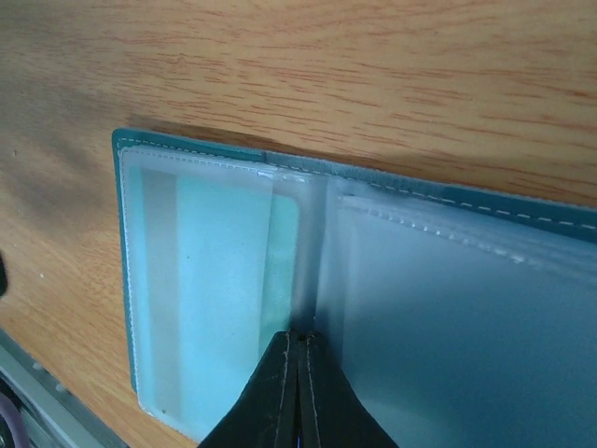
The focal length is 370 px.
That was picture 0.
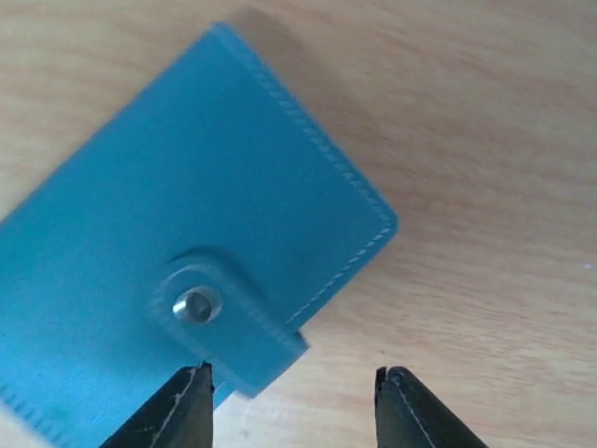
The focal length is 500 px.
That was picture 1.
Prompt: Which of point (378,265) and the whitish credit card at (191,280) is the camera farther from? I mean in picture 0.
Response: The whitish credit card at (191,280)

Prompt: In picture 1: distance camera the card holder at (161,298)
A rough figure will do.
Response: About 5 inches

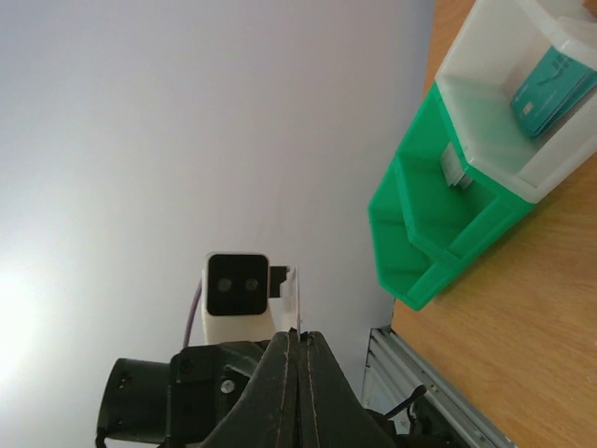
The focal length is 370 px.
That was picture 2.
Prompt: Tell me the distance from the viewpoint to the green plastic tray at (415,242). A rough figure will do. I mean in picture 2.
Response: About 17 inches

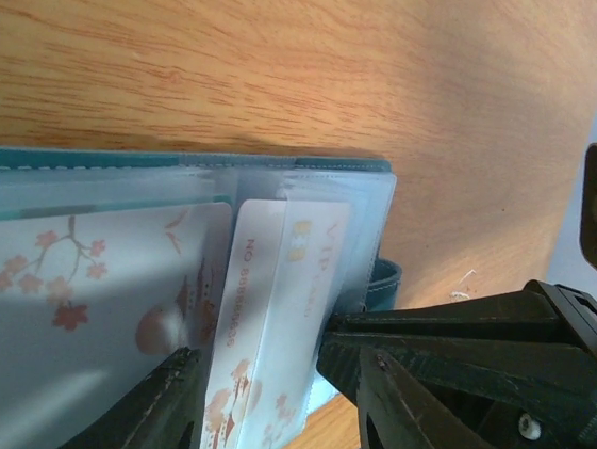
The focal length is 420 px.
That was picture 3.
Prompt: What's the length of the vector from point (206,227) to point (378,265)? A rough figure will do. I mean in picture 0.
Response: About 2 inches

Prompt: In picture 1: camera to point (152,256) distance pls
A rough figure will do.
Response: About 5 inches

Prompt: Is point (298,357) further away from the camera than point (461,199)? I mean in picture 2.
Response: No

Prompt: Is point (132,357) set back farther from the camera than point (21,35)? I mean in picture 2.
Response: Yes

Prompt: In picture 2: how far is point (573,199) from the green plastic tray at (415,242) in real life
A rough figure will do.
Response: About 6 inches

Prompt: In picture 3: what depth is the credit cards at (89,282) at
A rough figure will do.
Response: About 3 inches

